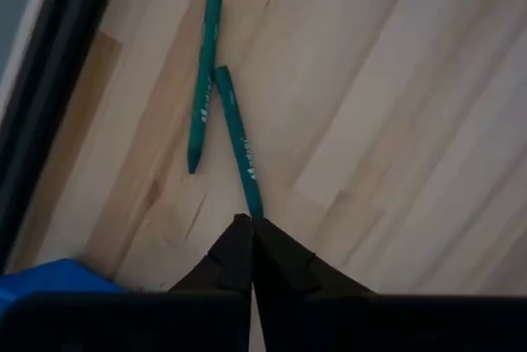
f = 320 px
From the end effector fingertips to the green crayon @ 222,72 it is 9 centimetres.
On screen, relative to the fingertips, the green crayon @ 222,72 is higher.
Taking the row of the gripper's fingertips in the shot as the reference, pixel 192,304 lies below it.
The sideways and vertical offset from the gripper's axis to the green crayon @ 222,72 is 1 centimetre left and 5 centimetres up.
